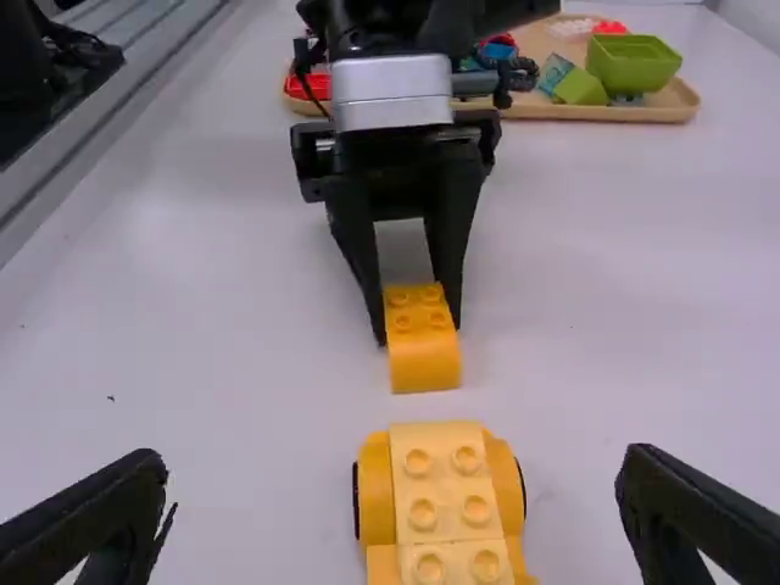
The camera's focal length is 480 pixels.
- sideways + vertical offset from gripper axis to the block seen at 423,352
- right 1.3 centimeters, then down 4.4 centimeters
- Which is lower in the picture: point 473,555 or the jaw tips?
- point 473,555
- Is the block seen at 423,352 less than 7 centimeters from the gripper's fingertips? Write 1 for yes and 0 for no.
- 0
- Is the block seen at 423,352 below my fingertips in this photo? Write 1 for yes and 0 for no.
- 0
